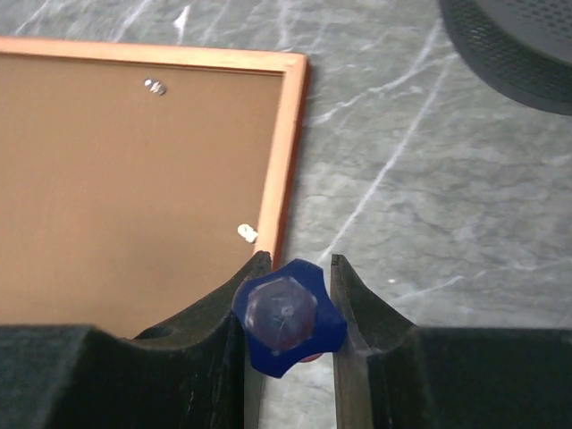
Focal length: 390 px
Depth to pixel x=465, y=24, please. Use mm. 259 mm.
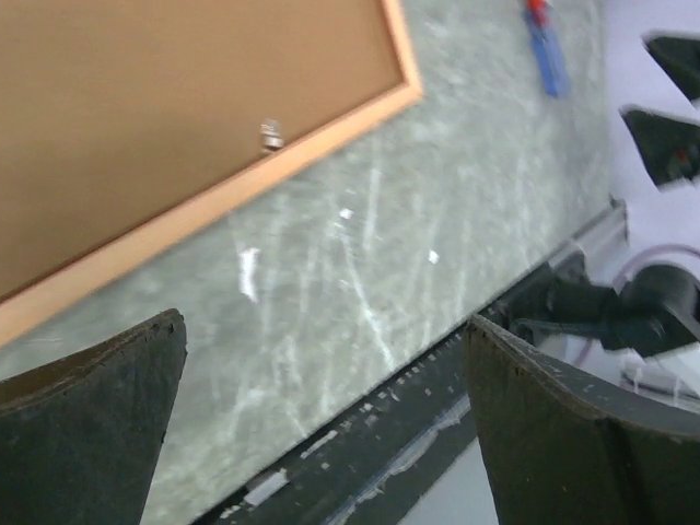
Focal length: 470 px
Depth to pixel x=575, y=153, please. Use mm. 586 mm.
